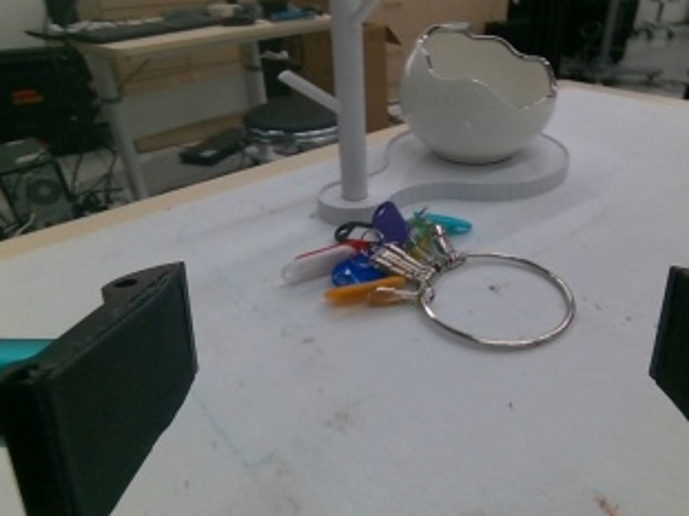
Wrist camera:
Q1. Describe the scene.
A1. A metal ring with a bunch of colourful tags lies on a white tabletop, between two black gripper fingers. Behind it is a white stand with a post and a cracked-egg-shaped bowl. The background shows a cluttered room with a desk, a round stool and cables.

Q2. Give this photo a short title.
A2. Colourful key tags on a workbench

Q3. Check if the spot at pixel column 479, row 167 is closer to camera than the coloured tags at column 371, row 258. Write 1 for yes and 0 for no.
A3. 0

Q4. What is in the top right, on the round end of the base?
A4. A white bowl with a jagged rim

